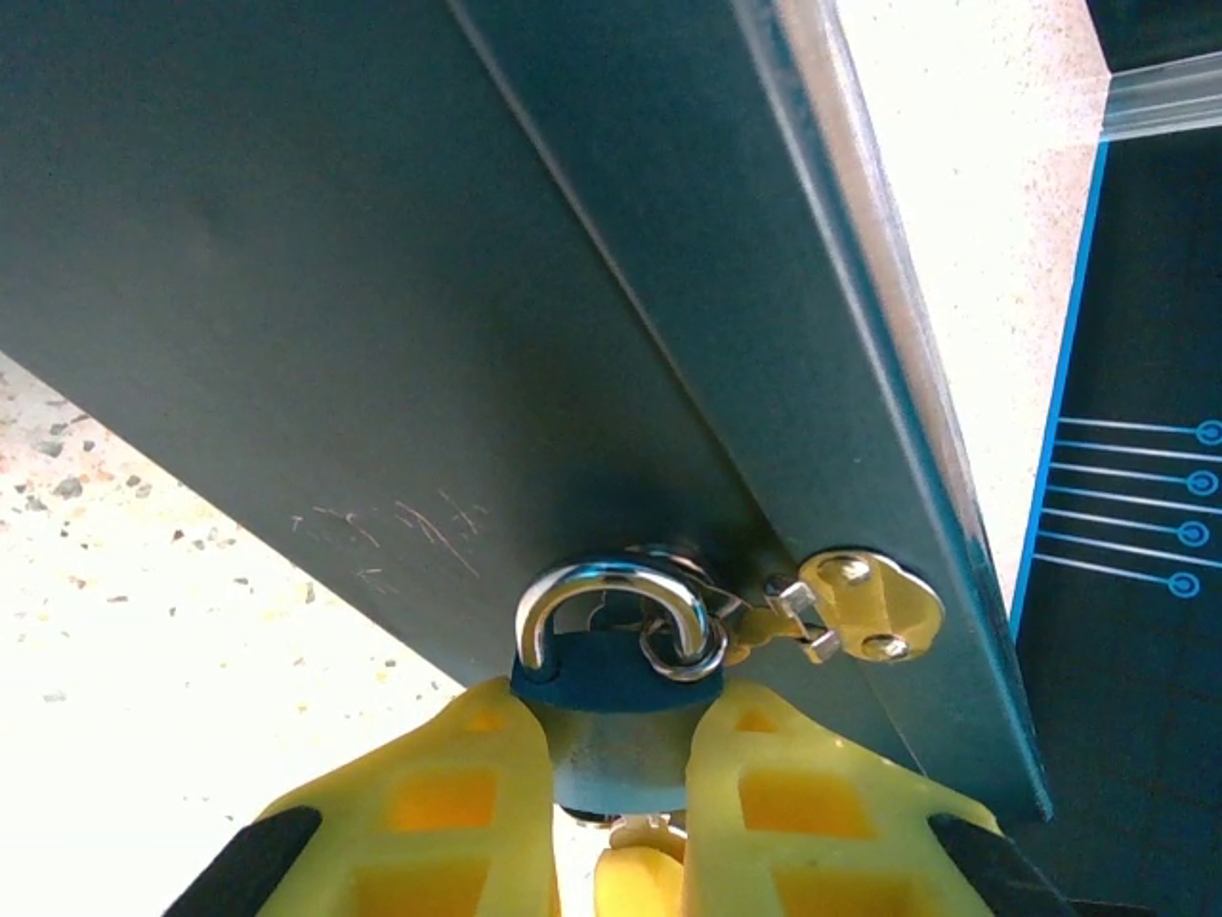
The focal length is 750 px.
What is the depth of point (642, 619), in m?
0.086
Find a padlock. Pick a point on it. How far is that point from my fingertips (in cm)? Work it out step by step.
Where the fingertips would meet: at (620, 730), depth ≈ 9.3 cm
Padlock: at (617, 702), depth ≈ 7.9 cm
Ahead = object depth − fingertip depth = 7.9 − 9.3 = -1.4 cm
Right of the fingertips ≈ -0.1 cm
Down from the fingertips ≈ -0.8 cm
Straight-line distance = √(ahead² + right² + down²) = √((-1.4)² + (-0.1)² + (-0.8)²) = 1.6 cm
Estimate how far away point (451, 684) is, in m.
0.183
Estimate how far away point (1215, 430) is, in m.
0.528
